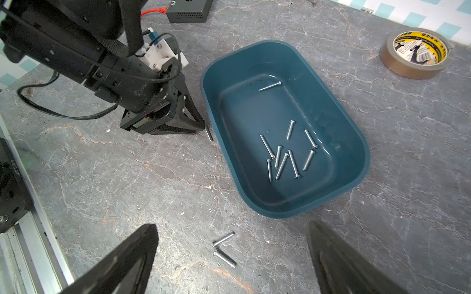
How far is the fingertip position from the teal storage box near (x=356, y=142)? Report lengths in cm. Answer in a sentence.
The Euclidean distance from the gripper fingertips to the teal storage box near (x=356, y=142) is 19.6 cm.
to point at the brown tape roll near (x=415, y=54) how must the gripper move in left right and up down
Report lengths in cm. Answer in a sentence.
The sideways and vertical offset from the gripper's axis to the brown tape roll near (x=415, y=54) is 33.2 cm to the right and 8.9 cm up.
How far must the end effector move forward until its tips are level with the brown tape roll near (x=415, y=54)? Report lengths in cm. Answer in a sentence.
To be level with the brown tape roll near (x=415, y=54), the gripper must still advance 27.4 cm.
